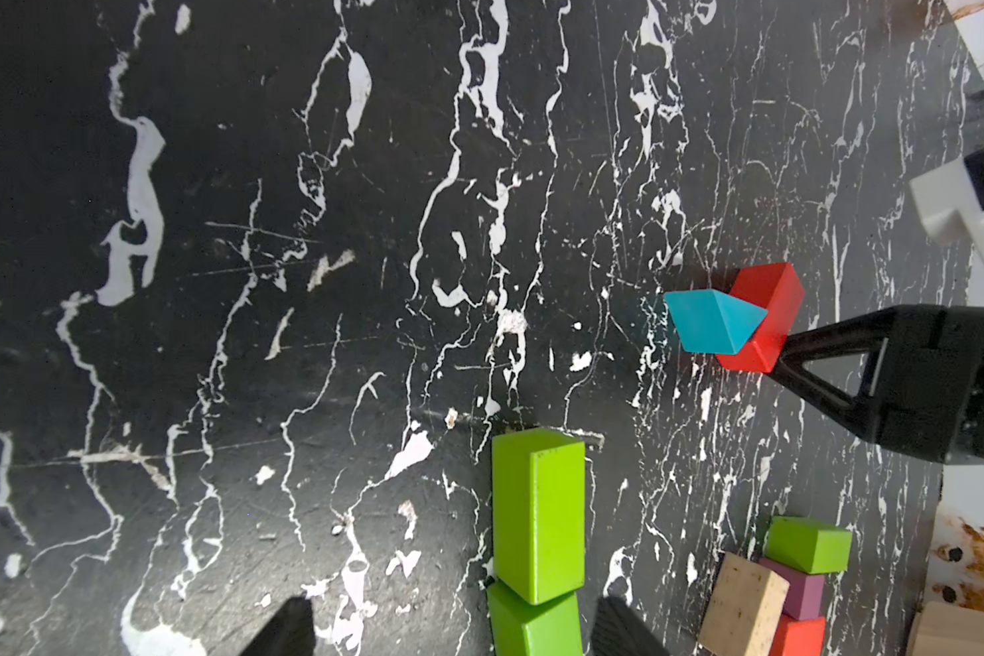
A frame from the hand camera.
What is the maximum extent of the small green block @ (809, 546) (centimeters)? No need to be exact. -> 6
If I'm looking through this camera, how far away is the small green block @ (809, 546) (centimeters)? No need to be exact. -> 31
